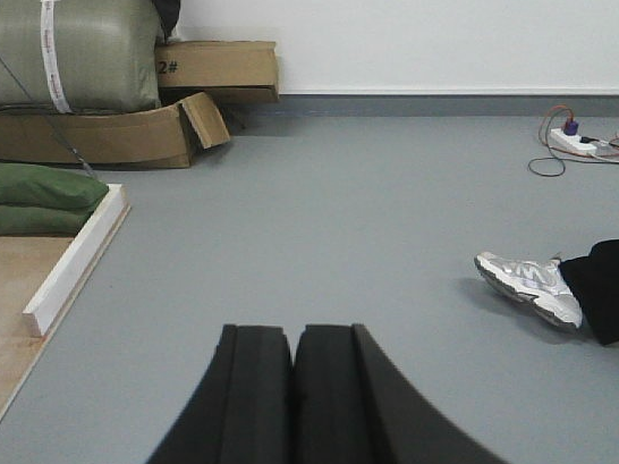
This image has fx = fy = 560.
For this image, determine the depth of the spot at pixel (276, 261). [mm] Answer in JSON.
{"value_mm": 1674}
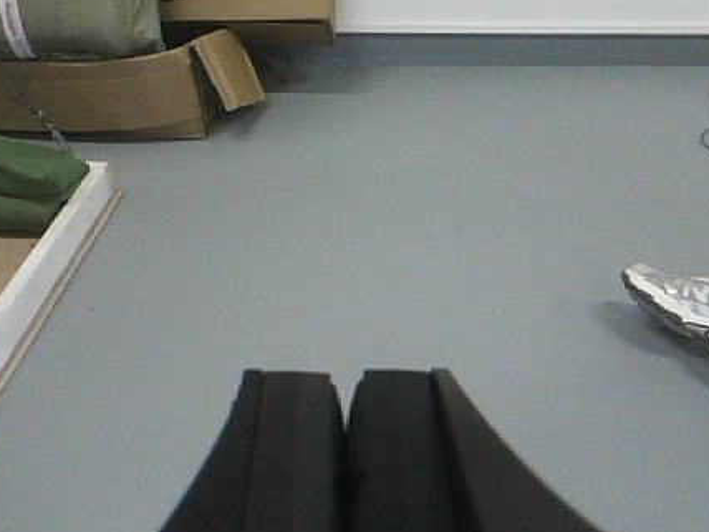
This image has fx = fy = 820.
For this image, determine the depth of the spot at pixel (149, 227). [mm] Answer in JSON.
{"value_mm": 1837}
